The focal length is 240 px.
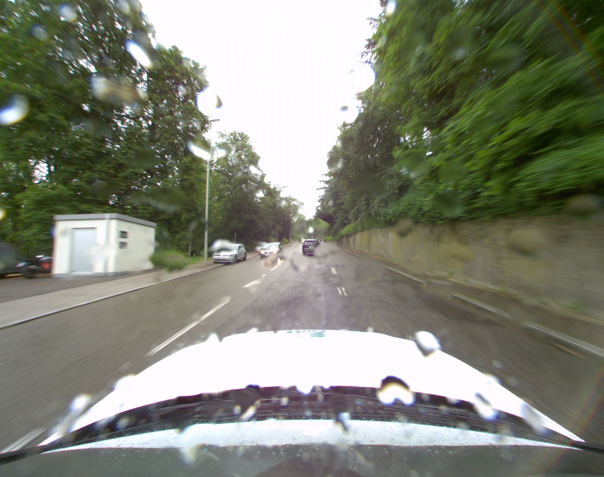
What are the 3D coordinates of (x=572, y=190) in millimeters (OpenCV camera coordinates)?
(5415, -949, 4820)

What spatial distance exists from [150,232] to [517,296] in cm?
1687

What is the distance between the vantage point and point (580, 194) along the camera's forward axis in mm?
4358

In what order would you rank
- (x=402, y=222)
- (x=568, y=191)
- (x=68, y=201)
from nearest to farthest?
(x=568, y=191) → (x=402, y=222) → (x=68, y=201)

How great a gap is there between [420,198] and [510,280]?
471 centimetres

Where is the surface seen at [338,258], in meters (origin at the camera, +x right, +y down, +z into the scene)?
(2.94, 1.56, 19.55)

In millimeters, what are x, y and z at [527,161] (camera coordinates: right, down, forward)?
(4826, -1623, 5167)

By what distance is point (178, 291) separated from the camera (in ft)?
25.3

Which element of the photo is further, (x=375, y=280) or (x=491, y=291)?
(x=375, y=280)

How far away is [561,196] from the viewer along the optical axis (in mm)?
4941

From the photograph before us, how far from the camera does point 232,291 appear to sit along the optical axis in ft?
24.3

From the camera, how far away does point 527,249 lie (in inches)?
218

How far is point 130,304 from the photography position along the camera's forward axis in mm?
6449

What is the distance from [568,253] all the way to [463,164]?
112 inches

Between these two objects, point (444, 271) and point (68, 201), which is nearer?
point (444, 271)

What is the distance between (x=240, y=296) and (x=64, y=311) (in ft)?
13.9

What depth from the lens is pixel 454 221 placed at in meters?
8.44

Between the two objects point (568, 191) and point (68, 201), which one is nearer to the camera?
point (568, 191)

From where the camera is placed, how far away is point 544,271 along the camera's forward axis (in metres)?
5.11

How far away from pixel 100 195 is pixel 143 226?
796 cm

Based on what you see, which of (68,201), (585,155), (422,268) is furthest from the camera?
(68,201)

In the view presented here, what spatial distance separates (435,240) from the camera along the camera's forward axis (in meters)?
9.95

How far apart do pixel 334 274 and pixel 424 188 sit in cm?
512
